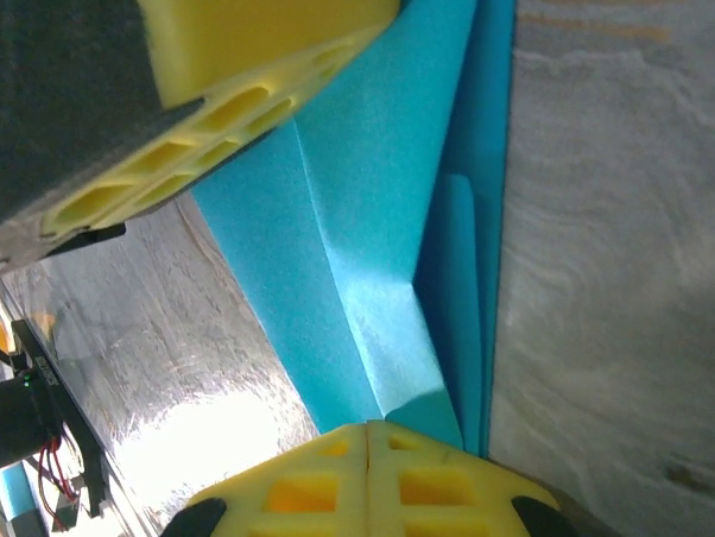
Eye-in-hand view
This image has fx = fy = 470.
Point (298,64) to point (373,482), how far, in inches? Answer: Estimated: 2.3 in.
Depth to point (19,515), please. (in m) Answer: It's about 0.649 m away.
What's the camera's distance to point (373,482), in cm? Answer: About 6.7 cm from the camera.
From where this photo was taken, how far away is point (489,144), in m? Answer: It's about 0.065 m away.
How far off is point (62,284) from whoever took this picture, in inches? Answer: It's 11.1 in away.
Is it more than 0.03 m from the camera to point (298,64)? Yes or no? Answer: yes
